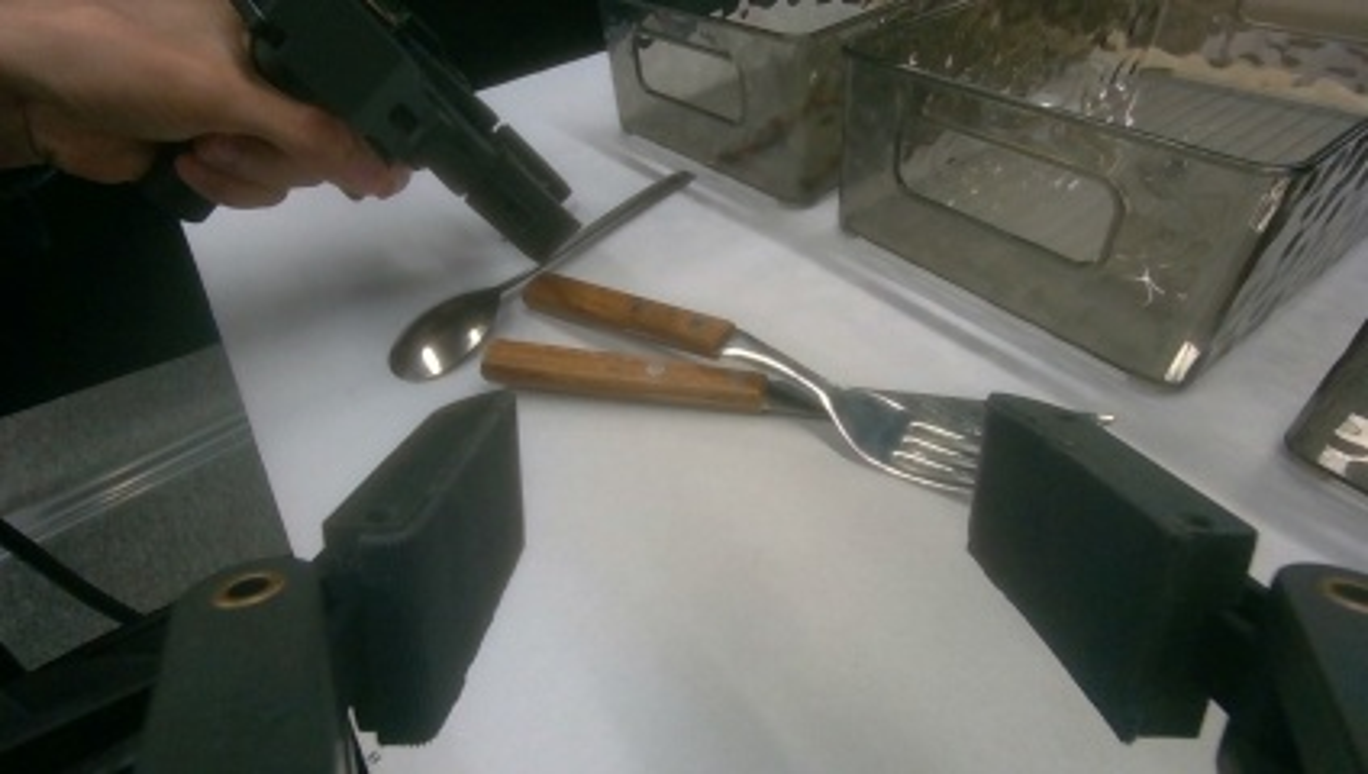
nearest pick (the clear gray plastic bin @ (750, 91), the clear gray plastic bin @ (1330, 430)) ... the clear gray plastic bin @ (1330, 430)
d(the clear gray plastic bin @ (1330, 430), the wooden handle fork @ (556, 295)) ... 24.4 centimetres
